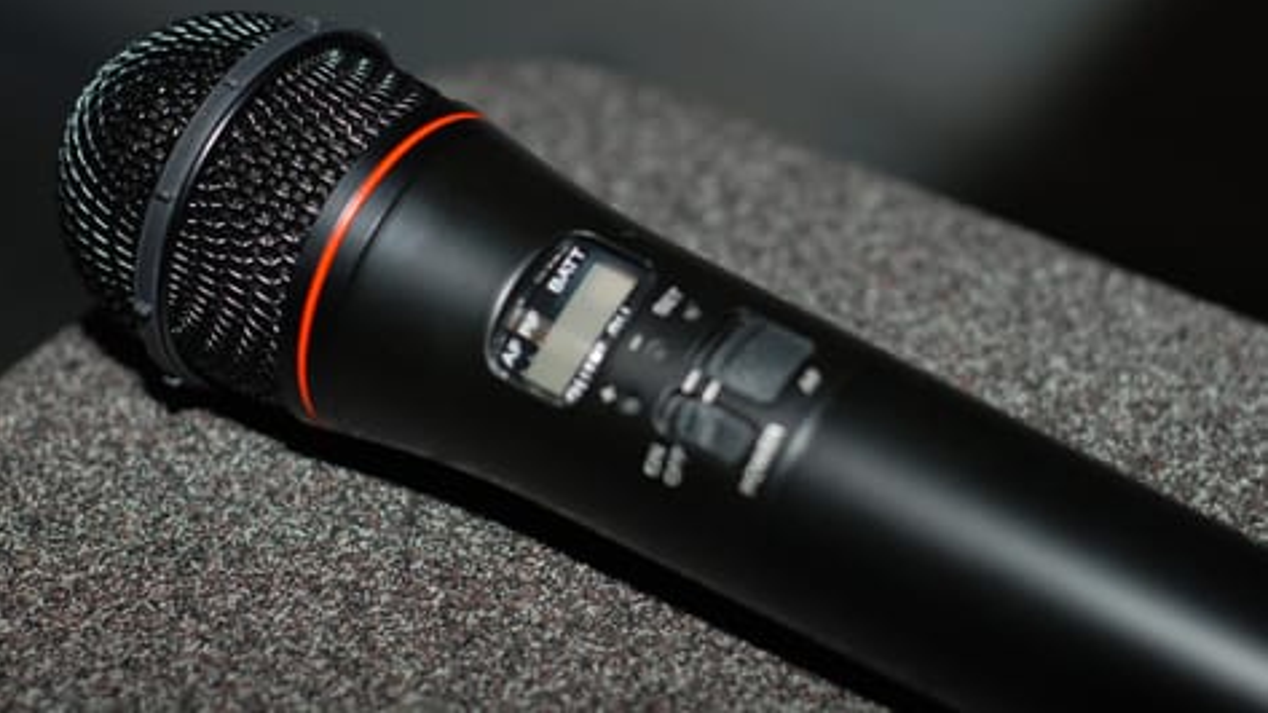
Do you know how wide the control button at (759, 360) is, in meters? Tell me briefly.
The real-world width of the control button at (759, 360) is close to 0.012 m.

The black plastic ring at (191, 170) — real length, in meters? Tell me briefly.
The longest measurement of the black plastic ring at (191, 170) is around 0.050 m.

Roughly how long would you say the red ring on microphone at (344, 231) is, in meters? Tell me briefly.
At full length, the red ring on microphone at (344, 231) measures close to 0.047 m.

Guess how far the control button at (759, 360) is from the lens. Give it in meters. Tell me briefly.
The range from the camera to the control button at (759, 360) is 0.413 m.

